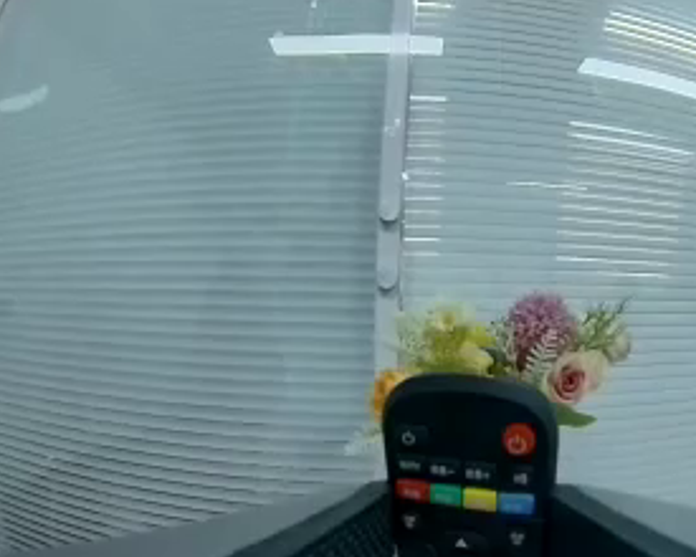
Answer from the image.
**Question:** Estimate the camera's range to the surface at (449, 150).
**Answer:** About 55.7 cm from the camera.

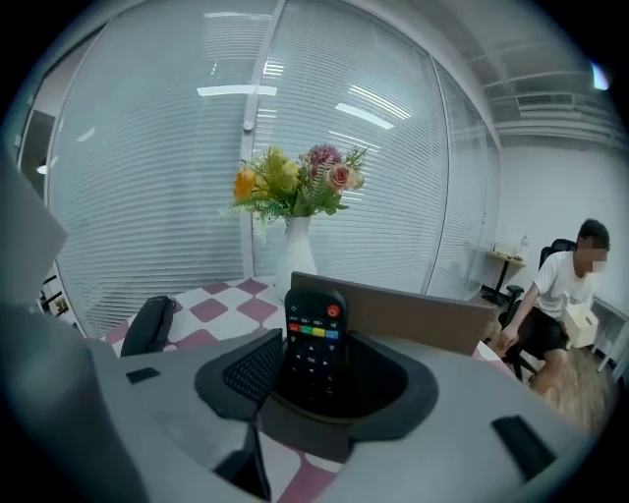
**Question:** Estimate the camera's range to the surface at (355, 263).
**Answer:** About 60.5 cm from the camera.

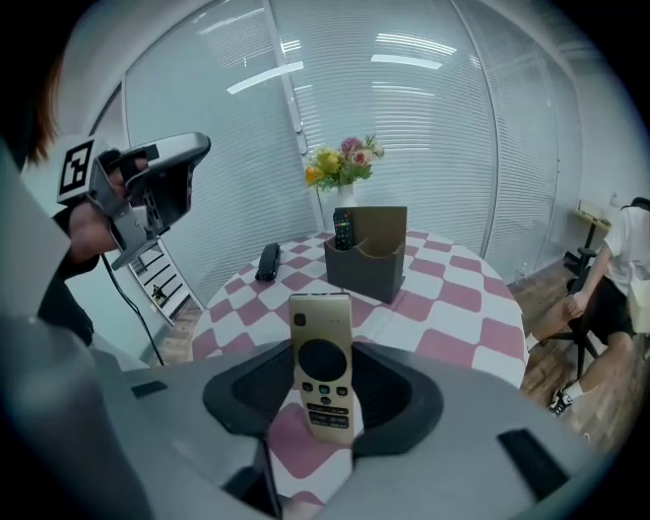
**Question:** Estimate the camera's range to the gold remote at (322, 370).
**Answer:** About 9.1 cm from the camera.

